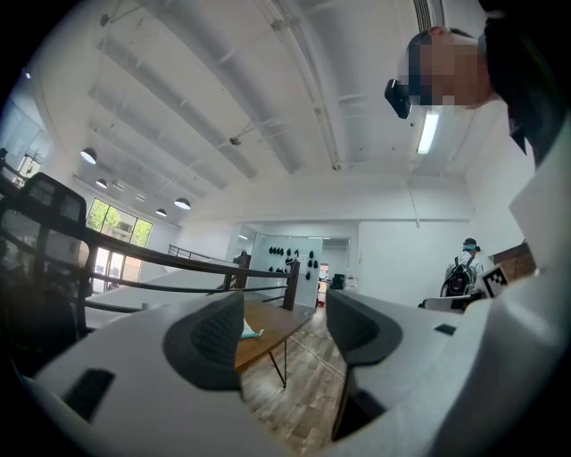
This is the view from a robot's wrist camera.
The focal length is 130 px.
Need to know the nearer one: pixel (348, 237) or pixel (338, 139).
=> pixel (338, 139)
Need depth of pixel (276, 310) from the camera. A rough figure will do.
=> 1.0 m
Does the camera see pixel (178, 139) from a shorter distance than pixel (191, 234)? Return a boolean.
=> true
At what distance from the camera does pixel (211, 238) appear? A rough figure will do.
=> 4.3 m
